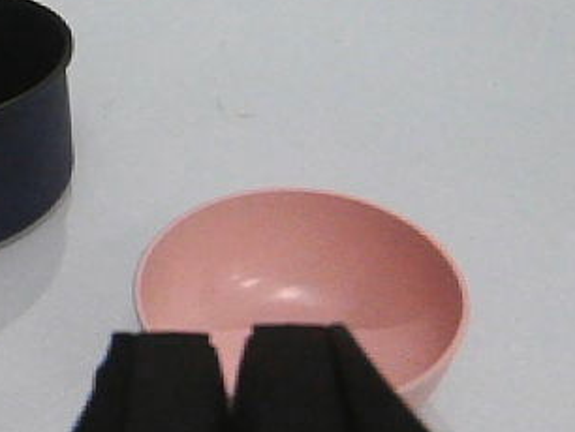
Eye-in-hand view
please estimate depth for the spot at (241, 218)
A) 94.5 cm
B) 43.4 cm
B
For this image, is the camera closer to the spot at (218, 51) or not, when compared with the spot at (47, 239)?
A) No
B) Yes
A
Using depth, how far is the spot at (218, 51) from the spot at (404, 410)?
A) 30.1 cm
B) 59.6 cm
B
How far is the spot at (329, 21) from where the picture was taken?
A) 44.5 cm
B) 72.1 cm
B
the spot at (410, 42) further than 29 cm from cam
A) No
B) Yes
B
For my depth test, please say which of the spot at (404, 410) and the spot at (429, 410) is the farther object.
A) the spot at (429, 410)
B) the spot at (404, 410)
A
